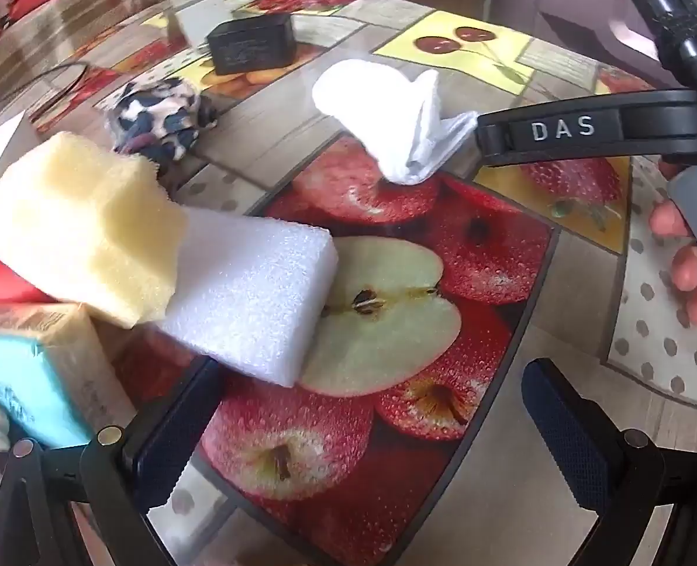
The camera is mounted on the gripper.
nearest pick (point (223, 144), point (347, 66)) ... Point (347, 66)
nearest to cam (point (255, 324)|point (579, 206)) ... Point (255, 324)
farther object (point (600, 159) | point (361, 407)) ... Point (600, 159)
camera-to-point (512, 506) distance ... 0.086 metres
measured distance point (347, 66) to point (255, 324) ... 0.134 metres
